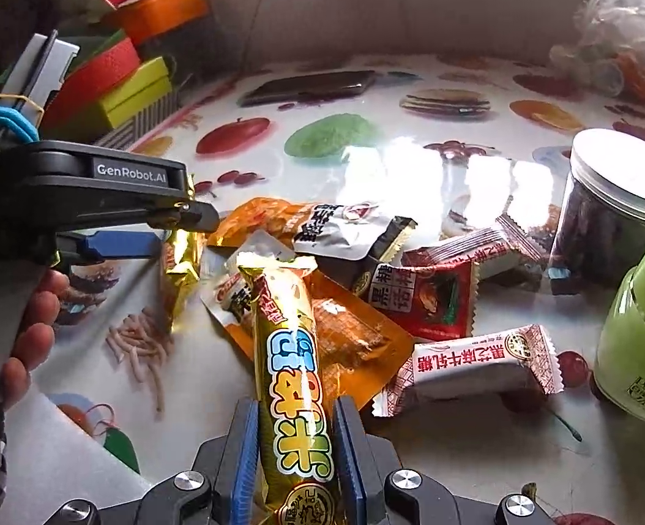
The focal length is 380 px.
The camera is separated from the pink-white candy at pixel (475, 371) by 125 mm.
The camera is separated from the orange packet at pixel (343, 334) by 147 mm.
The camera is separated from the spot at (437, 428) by 131 mm.
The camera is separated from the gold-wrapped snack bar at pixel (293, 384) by 114 mm.
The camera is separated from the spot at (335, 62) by 544 mm.
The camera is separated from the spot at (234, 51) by 631 mm.
